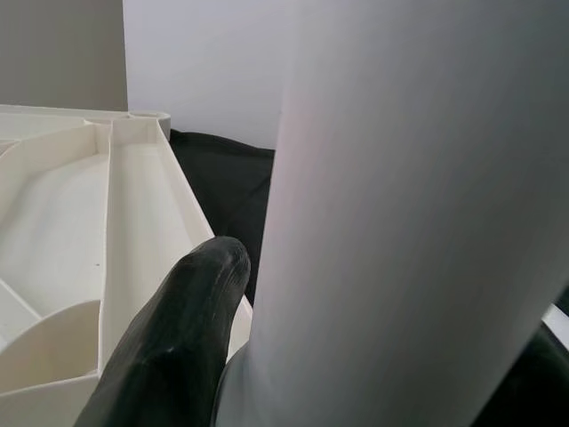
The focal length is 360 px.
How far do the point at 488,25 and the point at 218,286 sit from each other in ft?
0.20

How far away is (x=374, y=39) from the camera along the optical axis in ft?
0.15

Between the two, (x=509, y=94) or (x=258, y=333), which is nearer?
(x=509, y=94)

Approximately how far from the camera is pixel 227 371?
0.232 feet

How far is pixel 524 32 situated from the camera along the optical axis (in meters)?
0.04

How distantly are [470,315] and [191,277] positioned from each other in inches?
1.97

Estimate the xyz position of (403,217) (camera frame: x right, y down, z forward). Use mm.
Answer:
(17, 1, 53)

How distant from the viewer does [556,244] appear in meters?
0.06

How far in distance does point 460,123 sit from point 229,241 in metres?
0.06

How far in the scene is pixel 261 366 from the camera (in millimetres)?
64

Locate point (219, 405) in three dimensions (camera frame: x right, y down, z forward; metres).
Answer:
(-0.012, 0.036, 0.066)

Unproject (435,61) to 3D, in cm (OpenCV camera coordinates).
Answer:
(2.0, -2.0, 4.8)

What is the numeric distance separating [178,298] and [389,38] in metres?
0.05

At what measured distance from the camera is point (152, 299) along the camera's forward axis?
6.8 cm

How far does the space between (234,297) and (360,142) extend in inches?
1.68

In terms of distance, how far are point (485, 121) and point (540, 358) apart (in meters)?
0.04

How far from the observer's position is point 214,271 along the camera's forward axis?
7.3 centimetres

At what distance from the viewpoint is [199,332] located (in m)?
0.06

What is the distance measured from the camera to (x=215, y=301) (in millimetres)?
68
